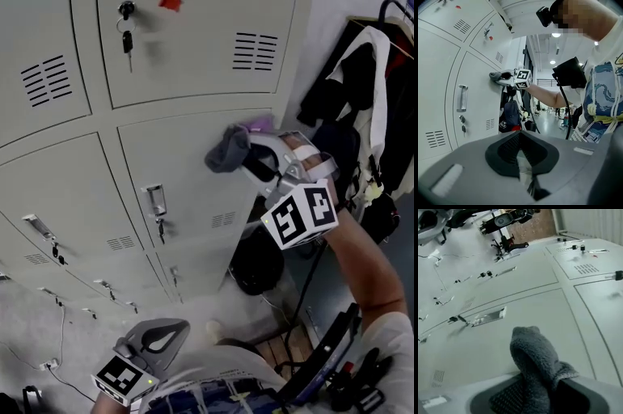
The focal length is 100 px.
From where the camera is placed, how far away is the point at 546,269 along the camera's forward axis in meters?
0.326

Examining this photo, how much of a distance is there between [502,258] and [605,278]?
698mm

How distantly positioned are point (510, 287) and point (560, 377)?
0.296m

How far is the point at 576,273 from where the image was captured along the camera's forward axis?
24.3 cm

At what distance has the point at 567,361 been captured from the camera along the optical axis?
0.341ft

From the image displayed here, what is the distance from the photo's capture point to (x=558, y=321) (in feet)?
0.514

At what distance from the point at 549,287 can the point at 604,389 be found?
9.11 inches

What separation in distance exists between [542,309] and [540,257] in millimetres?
370

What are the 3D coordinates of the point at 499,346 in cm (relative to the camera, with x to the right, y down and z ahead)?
(-4.0, 6.4, 17.3)

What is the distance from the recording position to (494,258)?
3.131 m

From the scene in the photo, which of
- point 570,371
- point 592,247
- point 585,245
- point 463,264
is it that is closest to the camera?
point 570,371

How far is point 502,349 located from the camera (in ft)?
0.545

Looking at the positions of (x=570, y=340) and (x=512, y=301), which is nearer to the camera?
(x=570, y=340)

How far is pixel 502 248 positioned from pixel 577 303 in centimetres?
416.9

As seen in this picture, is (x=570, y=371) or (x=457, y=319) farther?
(x=457, y=319)

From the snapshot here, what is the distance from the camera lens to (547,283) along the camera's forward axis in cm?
25.6

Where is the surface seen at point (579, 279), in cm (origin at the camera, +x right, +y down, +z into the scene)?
(14.9, -8.8, 21.8)

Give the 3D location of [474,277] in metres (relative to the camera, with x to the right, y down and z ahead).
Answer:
(-0.345, -0.253, 0.703)

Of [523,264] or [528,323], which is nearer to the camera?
[528,323]

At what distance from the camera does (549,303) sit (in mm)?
198

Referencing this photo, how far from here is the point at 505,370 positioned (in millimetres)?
134

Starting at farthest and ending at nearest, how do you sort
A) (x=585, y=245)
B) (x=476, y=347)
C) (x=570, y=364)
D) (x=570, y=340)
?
(x=585, y=245)
(x=476, y=347)
(x=570, y=340)
(x=570, y=364)

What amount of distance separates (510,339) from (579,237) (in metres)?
3.761
